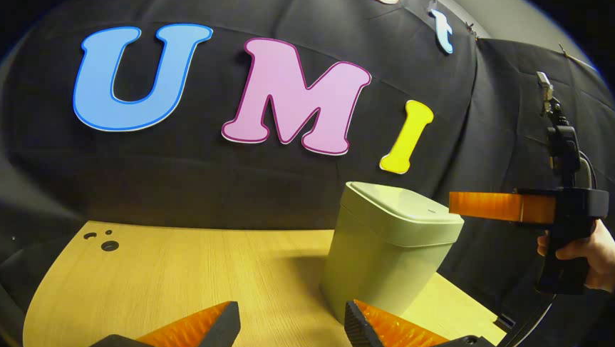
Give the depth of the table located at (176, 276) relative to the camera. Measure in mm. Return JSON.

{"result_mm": 391}

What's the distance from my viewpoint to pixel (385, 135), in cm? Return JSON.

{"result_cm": 68.2}

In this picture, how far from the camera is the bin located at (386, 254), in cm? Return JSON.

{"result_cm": 31.9}

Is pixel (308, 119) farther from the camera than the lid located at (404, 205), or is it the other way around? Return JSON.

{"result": "pixel (308, 119)"}

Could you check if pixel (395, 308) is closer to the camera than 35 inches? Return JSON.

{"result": true}

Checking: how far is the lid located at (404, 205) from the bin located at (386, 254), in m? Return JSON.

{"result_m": 0.099}

